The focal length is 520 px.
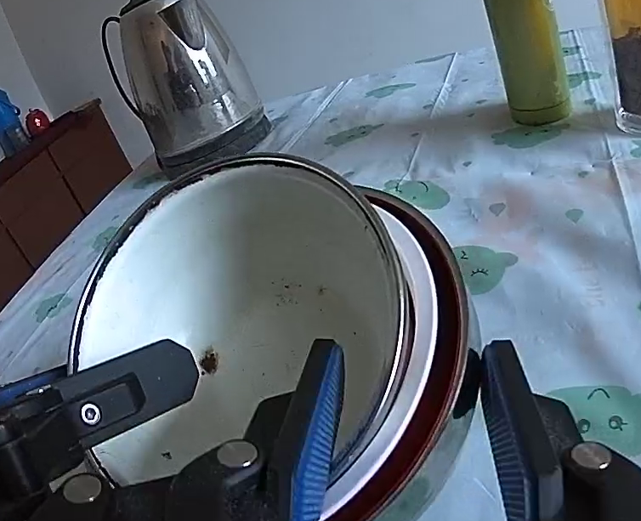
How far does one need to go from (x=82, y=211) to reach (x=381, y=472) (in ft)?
8.13

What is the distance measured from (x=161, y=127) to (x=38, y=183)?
5.804 ft

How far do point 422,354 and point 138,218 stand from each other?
0.340 ft

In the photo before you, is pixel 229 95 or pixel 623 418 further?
pixel 229 95

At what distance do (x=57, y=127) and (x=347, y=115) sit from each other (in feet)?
6.83

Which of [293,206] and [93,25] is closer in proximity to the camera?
[293,206]

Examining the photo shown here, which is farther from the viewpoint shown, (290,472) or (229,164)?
(229,164)

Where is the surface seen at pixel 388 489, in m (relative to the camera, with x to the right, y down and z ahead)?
(0.013, 0.048, 0.101)

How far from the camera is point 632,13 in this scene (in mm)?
298

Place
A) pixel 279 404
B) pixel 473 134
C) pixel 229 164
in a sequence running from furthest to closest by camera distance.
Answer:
1. pixel 473 134
2. pixel 229 164
3. pixel 279 404

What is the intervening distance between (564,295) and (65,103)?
2.80 meters

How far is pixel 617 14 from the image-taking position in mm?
308

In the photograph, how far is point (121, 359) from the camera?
0.437 ft

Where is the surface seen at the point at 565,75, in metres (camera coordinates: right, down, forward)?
(0.212, -0.162, 0.401)

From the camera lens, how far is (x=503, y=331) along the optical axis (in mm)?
256

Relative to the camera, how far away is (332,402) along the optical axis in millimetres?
108

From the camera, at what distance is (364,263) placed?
0.482ft

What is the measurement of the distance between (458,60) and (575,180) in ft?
1.19

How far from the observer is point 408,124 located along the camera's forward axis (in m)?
0.52

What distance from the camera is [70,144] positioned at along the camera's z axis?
223.0 centimetres

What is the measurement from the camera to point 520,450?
0.08 meters

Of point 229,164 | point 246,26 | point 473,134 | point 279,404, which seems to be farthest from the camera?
point 246,26

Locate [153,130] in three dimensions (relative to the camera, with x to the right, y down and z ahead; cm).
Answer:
(-22.6, -16.7, 65.7)
